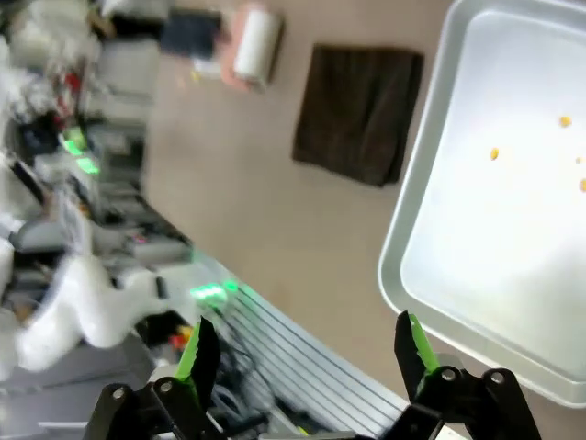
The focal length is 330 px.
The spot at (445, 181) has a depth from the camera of 318 mm.
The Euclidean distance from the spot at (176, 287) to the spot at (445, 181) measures 686 mm.
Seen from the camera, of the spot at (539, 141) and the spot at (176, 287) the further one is the spot at (176, 287).
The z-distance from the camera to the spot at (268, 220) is 521 mm.
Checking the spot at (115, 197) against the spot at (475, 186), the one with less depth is the spot at (475, 186).
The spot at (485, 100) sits 282 mm from the camera.
